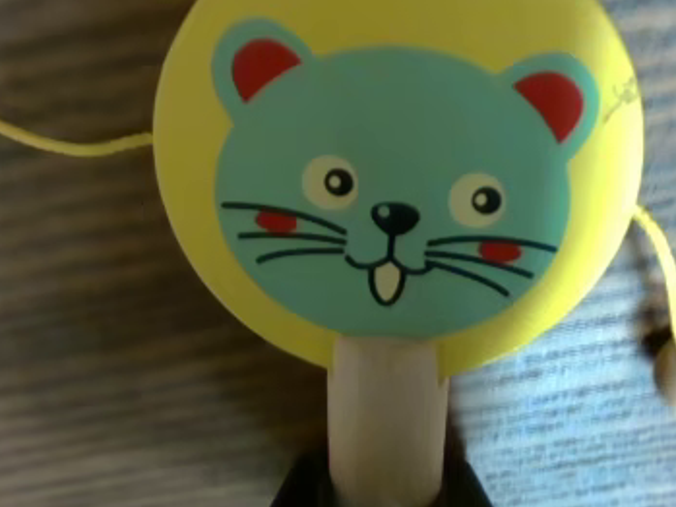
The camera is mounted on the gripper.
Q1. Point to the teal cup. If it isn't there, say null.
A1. null

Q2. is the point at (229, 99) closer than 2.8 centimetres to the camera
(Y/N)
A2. N

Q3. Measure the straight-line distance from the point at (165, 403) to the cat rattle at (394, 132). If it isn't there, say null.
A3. 5.3 centimetres

